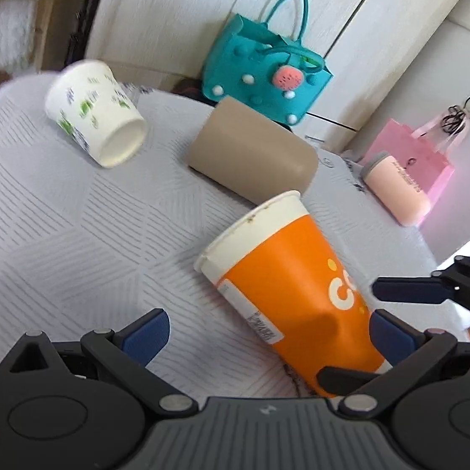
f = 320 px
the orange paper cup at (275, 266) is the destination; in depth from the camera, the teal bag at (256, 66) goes closer
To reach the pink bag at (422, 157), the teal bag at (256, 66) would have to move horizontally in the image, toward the right.
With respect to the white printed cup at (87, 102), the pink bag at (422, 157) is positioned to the right in the frame.
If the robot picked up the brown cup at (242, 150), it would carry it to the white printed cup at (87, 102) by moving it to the left in the frame.
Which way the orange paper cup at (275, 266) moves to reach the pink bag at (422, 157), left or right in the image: right.
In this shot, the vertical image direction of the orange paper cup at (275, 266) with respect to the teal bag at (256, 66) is down.
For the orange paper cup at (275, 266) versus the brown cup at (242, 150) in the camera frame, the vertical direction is down.
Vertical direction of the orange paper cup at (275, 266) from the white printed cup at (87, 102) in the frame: down
